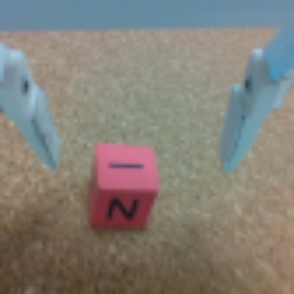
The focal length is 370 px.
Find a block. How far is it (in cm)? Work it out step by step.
Position in the image: (124, 183)
Edge pixels: (124, 145), (124, 225)
Size in pixels = 225 - 145 = 80 px
Real size ≈ 4.7 cm
Depth = focal length × real size / size in pixels = 370 × 4.7 / 80 = 21.7 cm
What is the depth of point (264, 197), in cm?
26.5
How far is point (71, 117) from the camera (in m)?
0.278
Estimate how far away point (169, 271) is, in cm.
20.9
